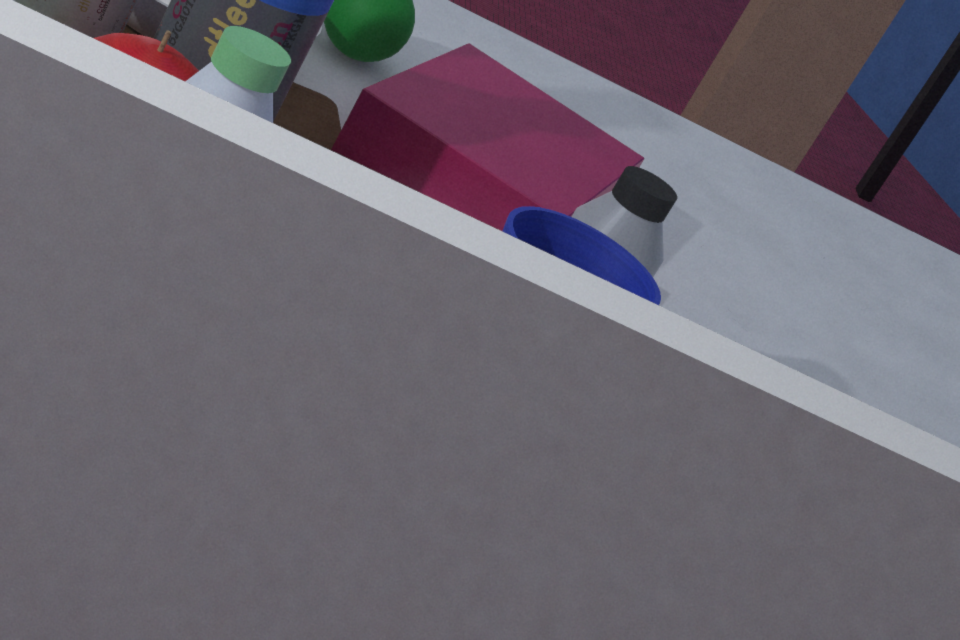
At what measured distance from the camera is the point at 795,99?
8.893ft

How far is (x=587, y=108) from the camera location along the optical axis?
1341mm

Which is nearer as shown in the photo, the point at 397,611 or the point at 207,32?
the point at 397,611

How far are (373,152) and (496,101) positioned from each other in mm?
108

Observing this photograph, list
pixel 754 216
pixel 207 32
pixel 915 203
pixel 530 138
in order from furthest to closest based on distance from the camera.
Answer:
pixel 915 203 > pixel 754 216 > pixel 530 138 > pixel 207 32

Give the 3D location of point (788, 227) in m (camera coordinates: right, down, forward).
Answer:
(0.215, -0.064, 1.340)

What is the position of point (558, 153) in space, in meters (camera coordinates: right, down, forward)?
(0.045, -0.095, 1.101)

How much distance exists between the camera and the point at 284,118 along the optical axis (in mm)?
1067

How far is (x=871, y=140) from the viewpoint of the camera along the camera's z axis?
4369 millimetres

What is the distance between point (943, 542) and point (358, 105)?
615mm

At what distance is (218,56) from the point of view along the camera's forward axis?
782 millimetres

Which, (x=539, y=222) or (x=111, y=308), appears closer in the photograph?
(x=111, y=308)

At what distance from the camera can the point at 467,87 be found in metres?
1.118

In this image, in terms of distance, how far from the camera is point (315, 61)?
3.821ft

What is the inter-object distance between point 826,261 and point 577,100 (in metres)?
0.205

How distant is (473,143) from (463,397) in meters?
0.600

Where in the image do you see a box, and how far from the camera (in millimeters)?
(481, 139), 1060 millimeters

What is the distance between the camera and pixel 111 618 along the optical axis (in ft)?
1.611
